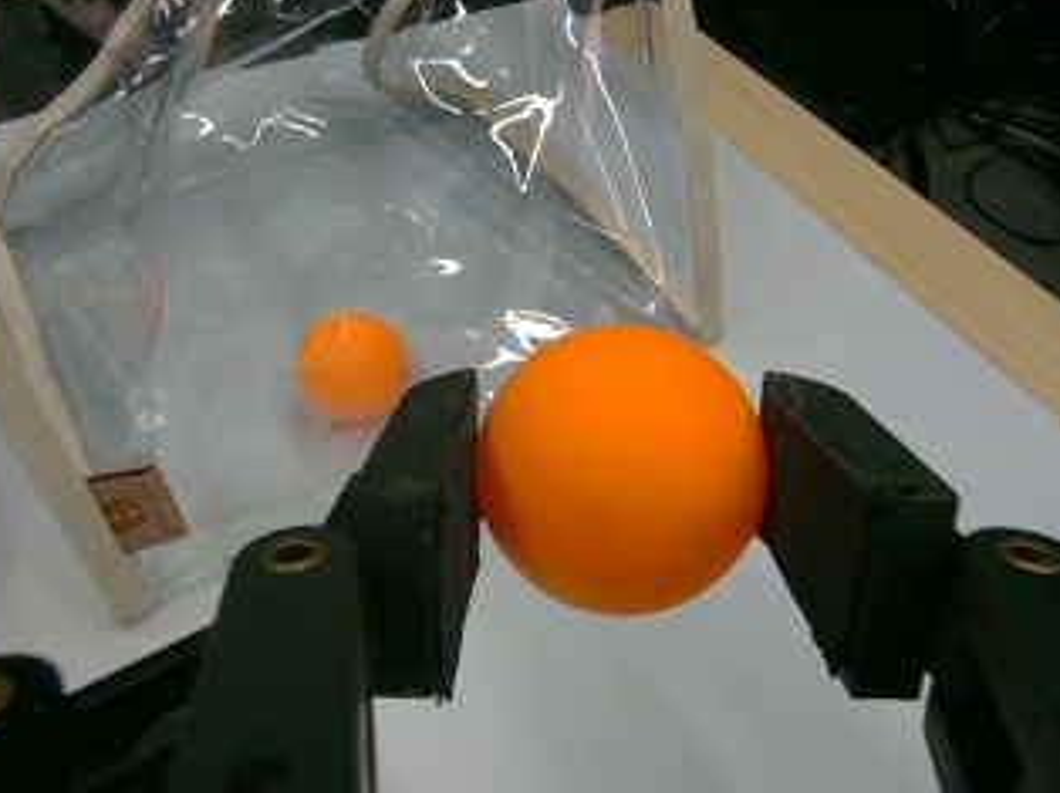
Which is the narrower of the two in the real world, the brown label or the orange ping-pong ball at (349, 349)? the brown label
Keeping the brown label where it is, which way must the orange ping-pong ball be moved to reach it, right or left? left
The orange ping-pong ball won't move. To reach it, does the brown label go up or down in the image? up
